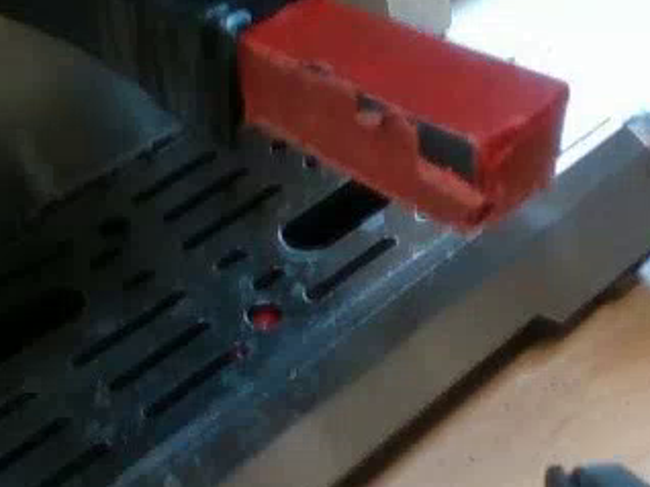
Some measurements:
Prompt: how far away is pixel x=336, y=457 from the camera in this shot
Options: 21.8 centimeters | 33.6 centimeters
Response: 33.6 centimeters

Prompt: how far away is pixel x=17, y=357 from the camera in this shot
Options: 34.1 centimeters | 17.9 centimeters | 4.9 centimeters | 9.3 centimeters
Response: 34.1 centimeters

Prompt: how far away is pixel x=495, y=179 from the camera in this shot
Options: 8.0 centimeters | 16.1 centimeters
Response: 16.1 centimeters

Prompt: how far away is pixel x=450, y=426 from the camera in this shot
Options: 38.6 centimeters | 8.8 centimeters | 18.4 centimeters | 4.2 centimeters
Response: 38.6 centimeters

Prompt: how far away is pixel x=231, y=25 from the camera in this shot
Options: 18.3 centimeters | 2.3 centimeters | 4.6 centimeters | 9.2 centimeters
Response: 18.3 centimeters

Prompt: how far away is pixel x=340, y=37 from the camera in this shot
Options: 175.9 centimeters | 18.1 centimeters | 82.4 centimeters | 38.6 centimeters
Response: 18.1 centimeters

